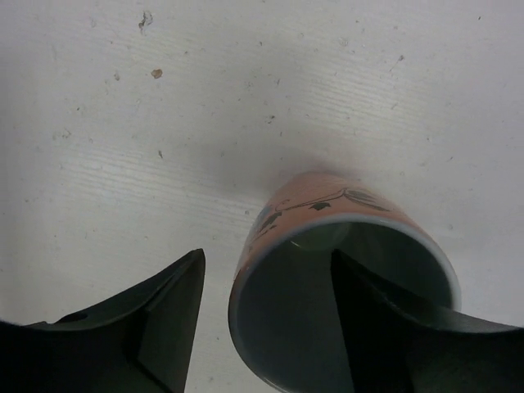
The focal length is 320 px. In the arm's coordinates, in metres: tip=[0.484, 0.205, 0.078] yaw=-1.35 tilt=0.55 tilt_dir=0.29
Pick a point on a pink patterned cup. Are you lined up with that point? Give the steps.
Pink patterned cup: at (327, 212)
Going straight down, the gripper lands at: (269, 203)
Error right in the picture ≈ 0.022 m
Error up in the picture ≈ 0.027 m, after correcting for the viewing angle (in raw pixels, the point is below the landing spot)
Picture right, in the arm's axes = (cos(yaw), sin(yaw)) = (cos(-1.35), sin(-1.35)) = (0.219, -0.976)
Picture up, in the arm's axes = (-sin(yaw), cos(yaw)) = (0.976, 0.219)
Move = error right · picture right + error up · picture up = 0.022 · (0.219, -0.976) + 0.027 · (0.976, 0.219) = (0.031, -0.016) m
Goal = tip + move = (0.484, 0.205) + (0.031, -0.016) = (0.515, 0.189) m
Length of the move = √(0.031² + (-0.016)²) = 0.035 m
Lined up (within 0.02 m)? 0.035 ≥ 0.02, so no
